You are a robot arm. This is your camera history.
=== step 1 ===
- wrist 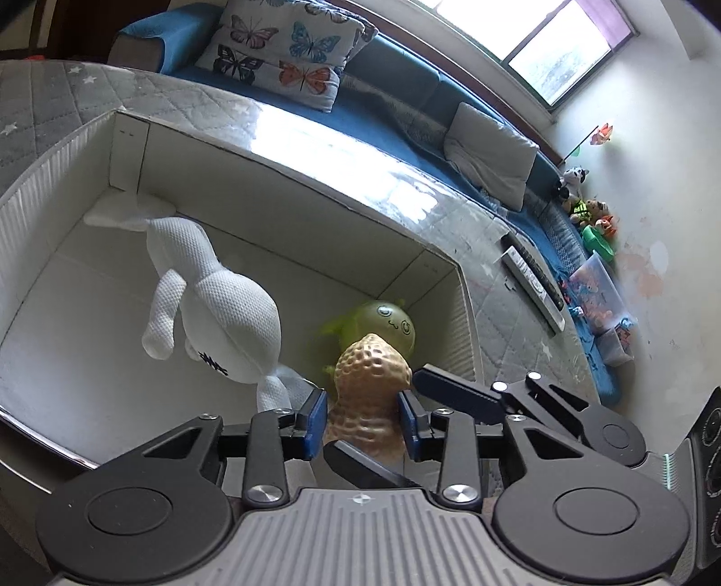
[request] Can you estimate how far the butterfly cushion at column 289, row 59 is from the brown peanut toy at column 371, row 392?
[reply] 1396 millimetres
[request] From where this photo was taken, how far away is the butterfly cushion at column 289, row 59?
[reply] 1013 millimetres
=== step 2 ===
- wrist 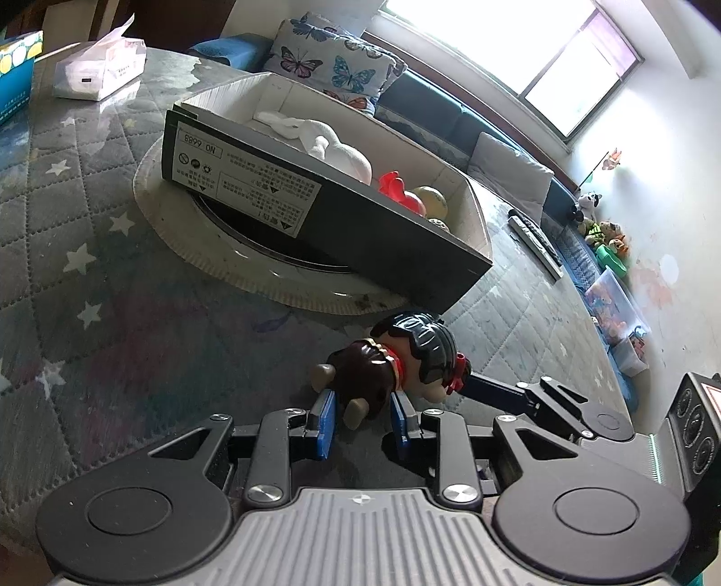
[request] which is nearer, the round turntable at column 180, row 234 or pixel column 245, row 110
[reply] The round turntable at column 180, row 234
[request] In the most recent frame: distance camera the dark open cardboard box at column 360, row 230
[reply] 236 millimetres
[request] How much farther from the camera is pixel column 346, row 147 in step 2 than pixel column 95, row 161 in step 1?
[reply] 139 millimetres
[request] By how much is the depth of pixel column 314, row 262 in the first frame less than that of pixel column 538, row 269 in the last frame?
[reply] 298 millimetres
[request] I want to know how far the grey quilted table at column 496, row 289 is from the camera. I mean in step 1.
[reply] 415 millimetres
